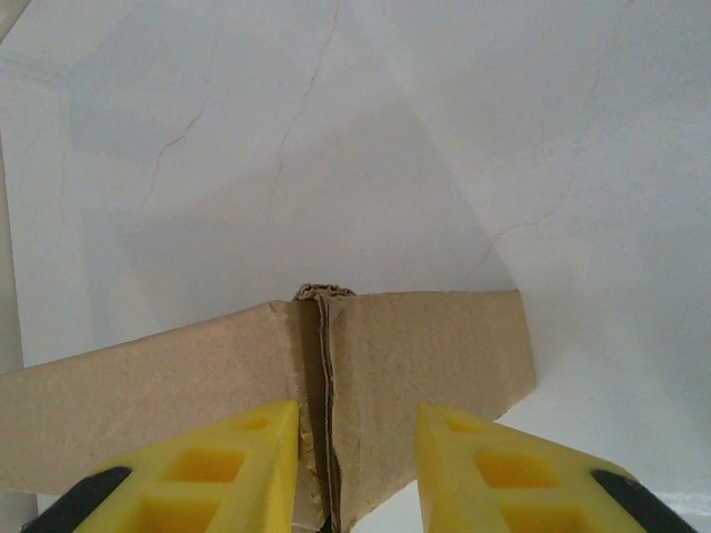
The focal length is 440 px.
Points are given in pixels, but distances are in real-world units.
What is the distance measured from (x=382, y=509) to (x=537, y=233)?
7.57 inches

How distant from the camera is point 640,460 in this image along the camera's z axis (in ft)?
0.626

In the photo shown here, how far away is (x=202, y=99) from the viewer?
1.195 feet

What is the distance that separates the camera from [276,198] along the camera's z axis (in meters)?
0.317

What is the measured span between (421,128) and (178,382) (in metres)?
0.188

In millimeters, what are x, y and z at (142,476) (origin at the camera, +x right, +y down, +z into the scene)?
(-30, 30, 62)

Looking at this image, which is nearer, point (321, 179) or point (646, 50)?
point (646, 50)

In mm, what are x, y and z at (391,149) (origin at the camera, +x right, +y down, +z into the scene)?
(23, -70, 260)

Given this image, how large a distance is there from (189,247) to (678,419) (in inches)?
13.89

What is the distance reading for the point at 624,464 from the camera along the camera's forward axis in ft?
0.639

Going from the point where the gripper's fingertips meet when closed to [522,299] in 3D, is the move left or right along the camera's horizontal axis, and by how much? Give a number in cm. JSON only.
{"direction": "right", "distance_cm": 8.4}

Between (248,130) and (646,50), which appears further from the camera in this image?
(248,130)

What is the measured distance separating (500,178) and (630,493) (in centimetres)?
18.5

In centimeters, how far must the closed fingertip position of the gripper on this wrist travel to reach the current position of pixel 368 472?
2.2

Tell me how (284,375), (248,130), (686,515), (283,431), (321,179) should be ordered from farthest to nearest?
(248,130), (321,179), (686,515), (284,375), (283,431)

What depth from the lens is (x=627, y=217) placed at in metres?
0.191

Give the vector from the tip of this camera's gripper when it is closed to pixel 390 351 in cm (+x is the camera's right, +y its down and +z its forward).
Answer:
(0.9, -1.0, 2.7)

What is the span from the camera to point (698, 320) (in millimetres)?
178

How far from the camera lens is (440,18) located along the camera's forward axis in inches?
9.42

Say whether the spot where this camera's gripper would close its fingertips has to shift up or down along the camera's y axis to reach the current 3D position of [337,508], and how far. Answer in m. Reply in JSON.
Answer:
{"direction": "down", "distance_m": 0.021}

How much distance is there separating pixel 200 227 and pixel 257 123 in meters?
0.103

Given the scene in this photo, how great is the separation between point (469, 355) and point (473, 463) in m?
0.099

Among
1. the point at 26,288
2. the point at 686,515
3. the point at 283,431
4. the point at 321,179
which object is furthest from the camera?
the point at 26,288

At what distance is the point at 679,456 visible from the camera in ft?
0.600

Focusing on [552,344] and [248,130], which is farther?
[248,130]

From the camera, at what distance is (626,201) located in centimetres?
19.1

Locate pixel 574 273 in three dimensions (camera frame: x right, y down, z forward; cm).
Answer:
(10.4, 0.3, 20.4)
